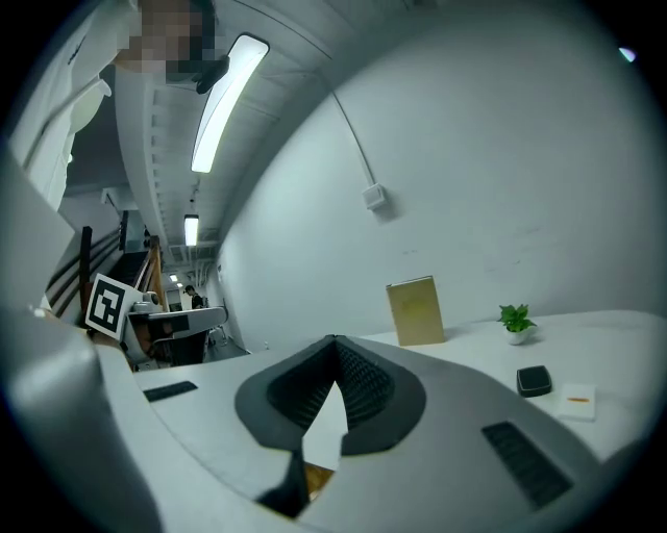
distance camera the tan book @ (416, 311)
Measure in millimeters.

Its depth is about 479 millimeters.

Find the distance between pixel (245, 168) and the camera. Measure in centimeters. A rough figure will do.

169 centimeters.

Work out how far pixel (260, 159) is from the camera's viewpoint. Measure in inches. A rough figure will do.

Estimated at 56 inches.

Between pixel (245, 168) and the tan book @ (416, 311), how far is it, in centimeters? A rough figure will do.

About 234 centimeters, straight-line.

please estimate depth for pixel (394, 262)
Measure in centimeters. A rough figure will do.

The camera is 65 centimeters from pixel (394, 262).

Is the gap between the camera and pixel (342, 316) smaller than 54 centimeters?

nope

